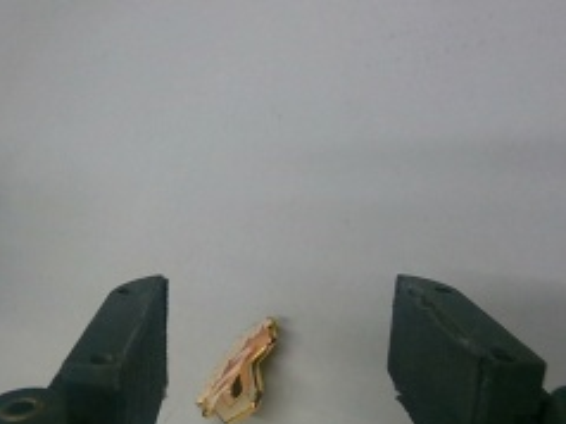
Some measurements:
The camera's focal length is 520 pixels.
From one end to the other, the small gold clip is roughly 3.4 cm.
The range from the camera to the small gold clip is 16.0 cm.
